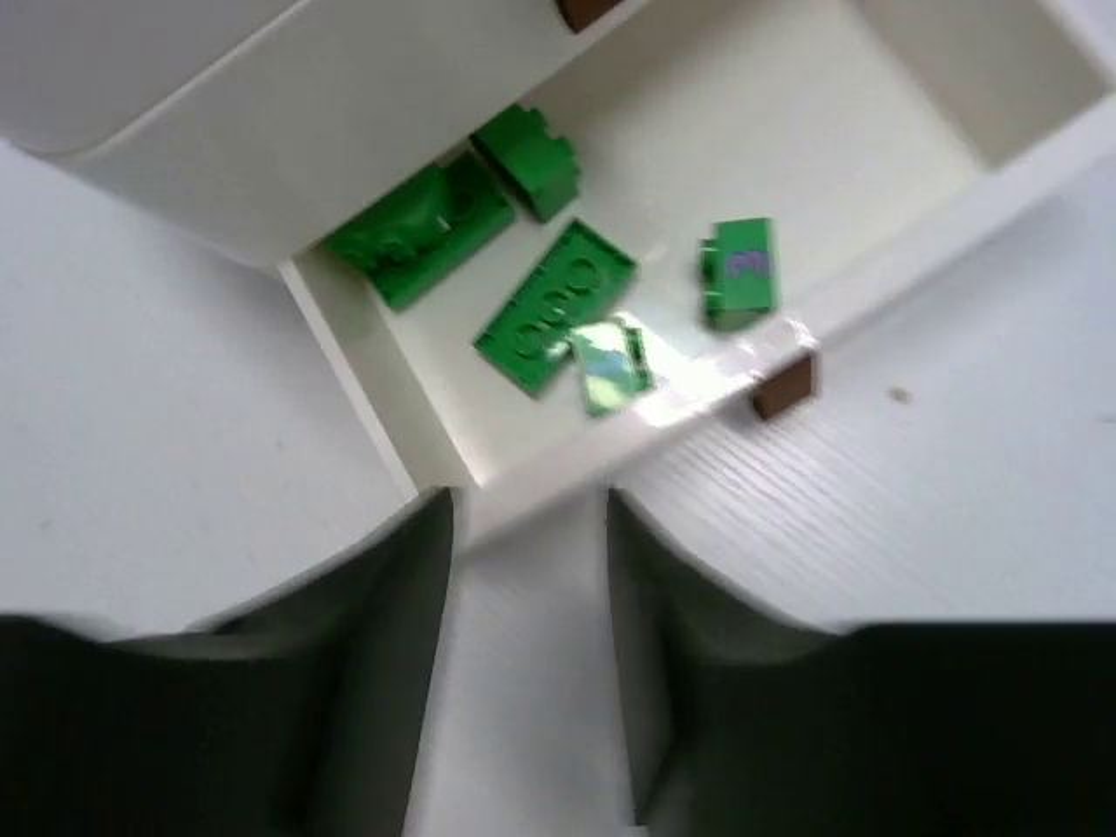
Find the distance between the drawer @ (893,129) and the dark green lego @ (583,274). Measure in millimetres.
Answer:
About 134 mm.
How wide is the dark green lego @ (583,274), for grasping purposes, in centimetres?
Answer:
Around 2.9 cm across.
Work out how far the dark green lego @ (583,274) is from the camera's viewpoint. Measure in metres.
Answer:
The camera is 0.272 m from the dark green lego @ (583,274).
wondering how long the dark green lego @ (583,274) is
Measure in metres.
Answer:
Roughly 0.066 m.
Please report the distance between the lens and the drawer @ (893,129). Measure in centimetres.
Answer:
Close to 26.6 cm.
